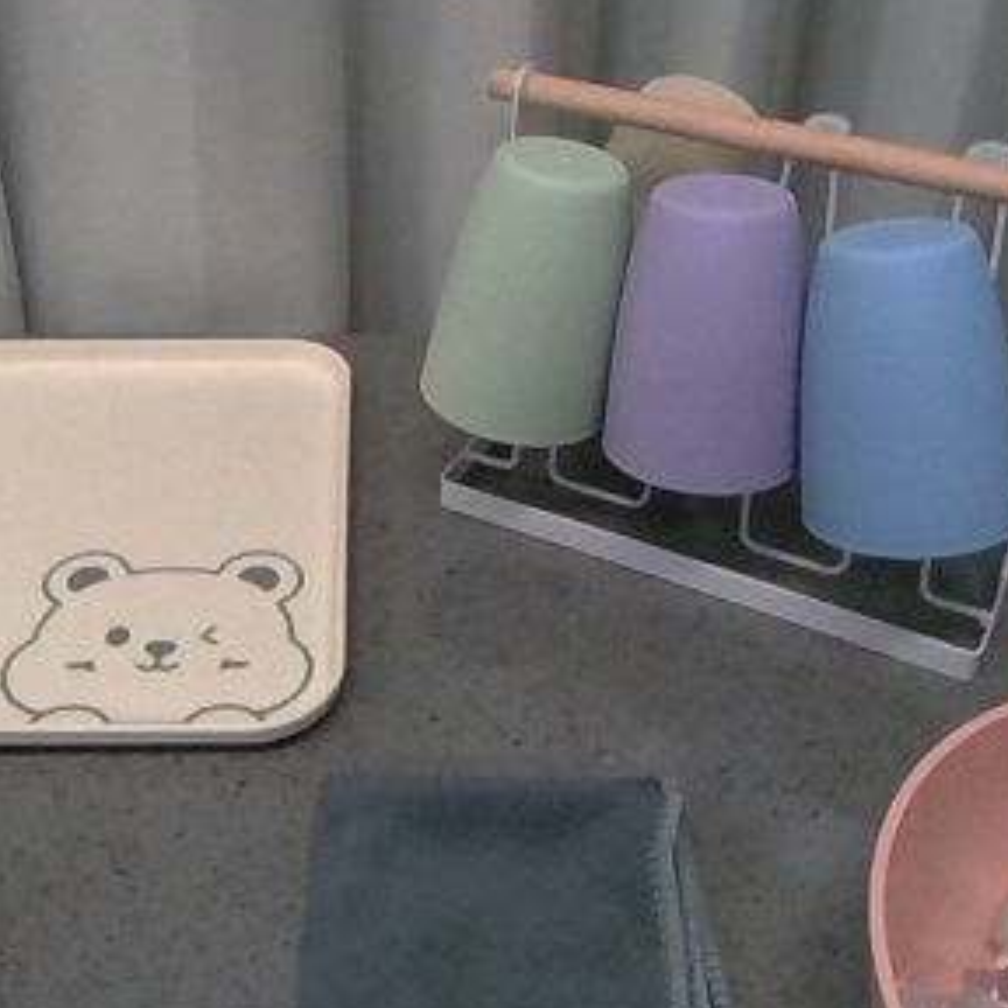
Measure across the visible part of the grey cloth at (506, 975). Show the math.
Real size ~ 12.1 cm
Opposite edges: (302, 971), (721, 981)
Size in the image = sqrt((721 - 302)**2 + (981 - 971)**2) = 419 px
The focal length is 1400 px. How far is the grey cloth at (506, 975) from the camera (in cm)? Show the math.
Distance from the camera = focal length * real size / size in the image = 1400 * 12.1 / 419 = 40.4 cm
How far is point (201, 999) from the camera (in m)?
0.406
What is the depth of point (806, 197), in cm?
53.3
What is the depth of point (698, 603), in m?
0.558
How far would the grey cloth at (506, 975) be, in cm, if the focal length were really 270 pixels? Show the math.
Distance from the camera = focal length * real size / size in the image = 270 * 12.1 / 419 = 7.8 cm
